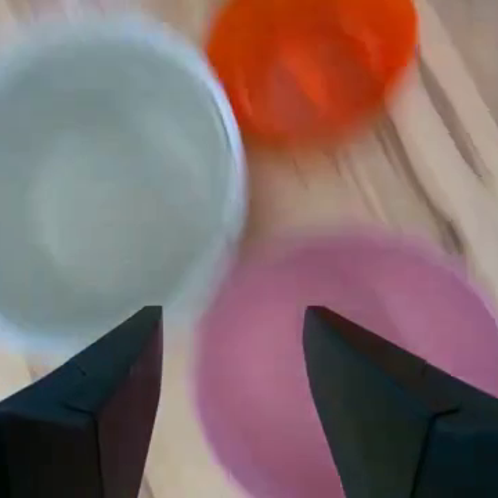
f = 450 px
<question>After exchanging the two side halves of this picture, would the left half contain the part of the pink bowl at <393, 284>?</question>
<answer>Yes.</answer>
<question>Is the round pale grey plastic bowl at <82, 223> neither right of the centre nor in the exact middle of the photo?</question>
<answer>Yes.</answer>
